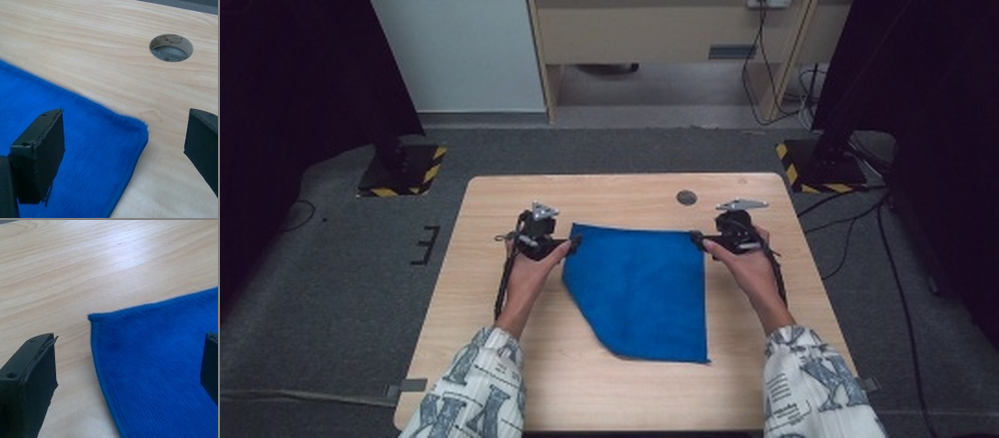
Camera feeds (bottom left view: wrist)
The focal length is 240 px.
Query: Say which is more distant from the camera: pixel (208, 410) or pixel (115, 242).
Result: Pixel (115, 242).
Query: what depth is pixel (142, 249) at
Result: ~0.258 metres.
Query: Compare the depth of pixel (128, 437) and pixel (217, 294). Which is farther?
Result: Pixel (217, 294).
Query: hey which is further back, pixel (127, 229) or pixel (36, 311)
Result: Pixel (127, 229).
